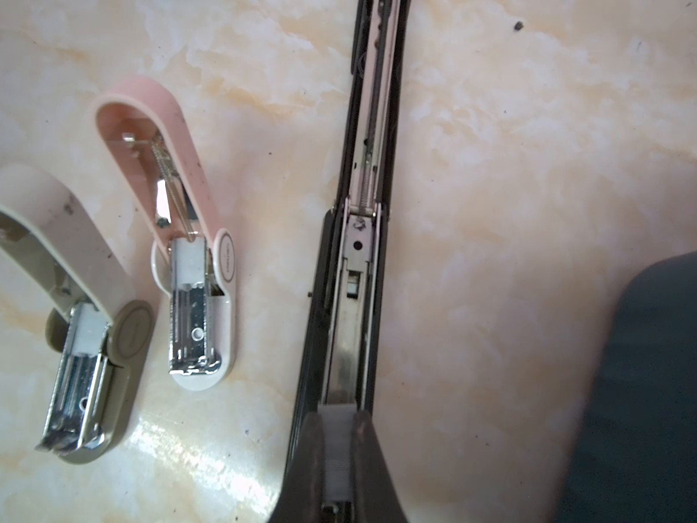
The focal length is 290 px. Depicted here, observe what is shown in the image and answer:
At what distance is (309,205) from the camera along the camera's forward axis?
0.494ft

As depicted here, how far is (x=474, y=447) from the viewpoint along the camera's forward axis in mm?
138

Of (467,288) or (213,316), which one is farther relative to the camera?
(467,288)

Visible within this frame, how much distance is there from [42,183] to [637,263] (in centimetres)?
25.3

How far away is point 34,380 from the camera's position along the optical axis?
12.6 cm

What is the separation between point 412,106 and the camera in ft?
0.544

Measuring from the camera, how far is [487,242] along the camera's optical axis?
15.6 cm

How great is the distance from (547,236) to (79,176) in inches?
9.60

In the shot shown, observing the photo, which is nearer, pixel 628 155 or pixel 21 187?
pixel 21 187

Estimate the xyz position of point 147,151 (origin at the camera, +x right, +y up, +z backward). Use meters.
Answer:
(-0.065, 0.033, -0.091)

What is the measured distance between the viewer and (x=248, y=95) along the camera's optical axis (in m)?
0.158

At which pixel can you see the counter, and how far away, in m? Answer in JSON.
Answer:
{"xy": [508, 181], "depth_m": 0.163}

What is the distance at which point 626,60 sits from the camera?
0.601ft

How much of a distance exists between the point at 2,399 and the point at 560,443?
25.6 centimetres

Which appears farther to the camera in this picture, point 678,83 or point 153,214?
point 678,83

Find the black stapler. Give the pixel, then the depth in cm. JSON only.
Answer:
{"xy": [353, 295], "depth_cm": 11.6}

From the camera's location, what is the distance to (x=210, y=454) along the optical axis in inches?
5.02

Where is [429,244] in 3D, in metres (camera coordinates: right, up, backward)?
(0.041, 0.008, -0.153)

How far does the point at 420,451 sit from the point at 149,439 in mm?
122
